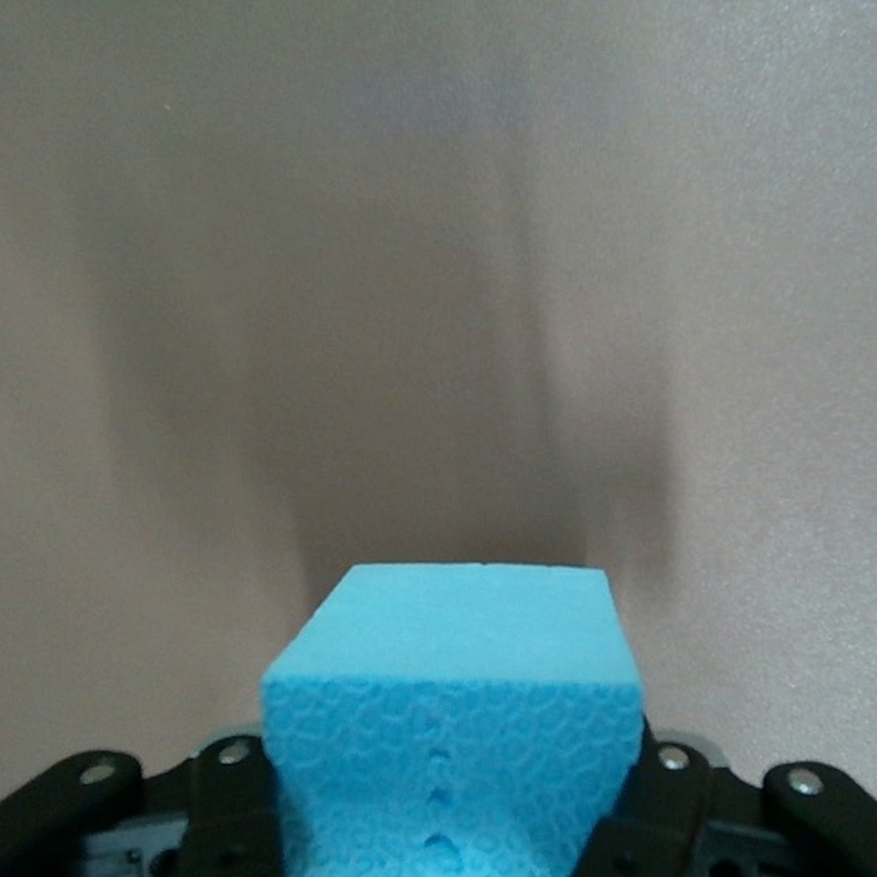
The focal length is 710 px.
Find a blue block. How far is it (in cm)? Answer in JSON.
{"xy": [452, 707], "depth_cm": 10.4}
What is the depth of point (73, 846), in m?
0.096
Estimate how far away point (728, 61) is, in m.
0.156
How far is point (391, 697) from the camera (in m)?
0.104
